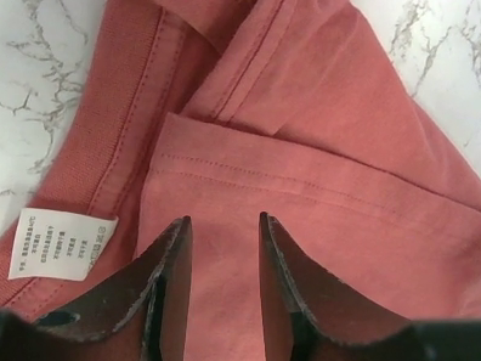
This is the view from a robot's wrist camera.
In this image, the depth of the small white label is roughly 16.9 centimetres.
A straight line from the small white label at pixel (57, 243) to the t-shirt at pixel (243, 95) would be 8.4 centimetres long.
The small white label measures 3.0 centimetres across.
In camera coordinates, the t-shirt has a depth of 16.5 centimetres.
